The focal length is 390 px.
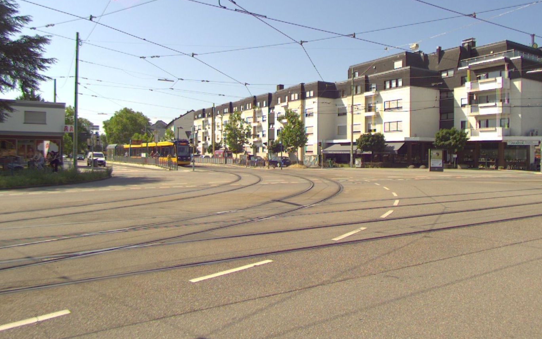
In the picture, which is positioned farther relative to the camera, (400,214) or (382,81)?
(382,81)

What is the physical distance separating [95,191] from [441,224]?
1210 centimetres

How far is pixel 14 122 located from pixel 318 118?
40391 mm

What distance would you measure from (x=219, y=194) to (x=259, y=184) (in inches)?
189

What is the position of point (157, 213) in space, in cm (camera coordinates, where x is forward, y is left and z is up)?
(979, 289, -107)

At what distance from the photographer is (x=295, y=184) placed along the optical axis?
62.1 feet

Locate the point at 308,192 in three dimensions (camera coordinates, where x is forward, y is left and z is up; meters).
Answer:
(15.65, -1.47, -0.84)

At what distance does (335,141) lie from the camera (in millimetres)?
58973

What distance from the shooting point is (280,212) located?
10.1 metres

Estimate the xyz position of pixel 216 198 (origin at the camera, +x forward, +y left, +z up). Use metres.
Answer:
(13.09, 1.85, -0.93)

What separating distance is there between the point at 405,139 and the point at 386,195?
38502mm

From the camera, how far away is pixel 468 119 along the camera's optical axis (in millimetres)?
50152

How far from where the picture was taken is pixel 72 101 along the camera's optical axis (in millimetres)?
32484

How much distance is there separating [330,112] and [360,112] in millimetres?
6527

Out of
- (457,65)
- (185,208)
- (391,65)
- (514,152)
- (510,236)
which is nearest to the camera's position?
(510,236)

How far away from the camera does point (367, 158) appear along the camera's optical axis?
5644 centimetres

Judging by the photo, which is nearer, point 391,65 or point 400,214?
point 400,214

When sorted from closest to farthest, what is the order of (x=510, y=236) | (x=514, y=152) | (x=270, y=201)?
(x=510, y=236)
(x=270, y=201)
(x=514, y=152)

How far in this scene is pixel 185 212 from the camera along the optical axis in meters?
10.0

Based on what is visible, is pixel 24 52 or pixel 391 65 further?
pixel 391 65

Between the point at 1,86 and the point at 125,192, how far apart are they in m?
23.5

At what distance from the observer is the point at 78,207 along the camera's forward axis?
10581 millimetres

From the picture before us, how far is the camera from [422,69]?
51.9 metres
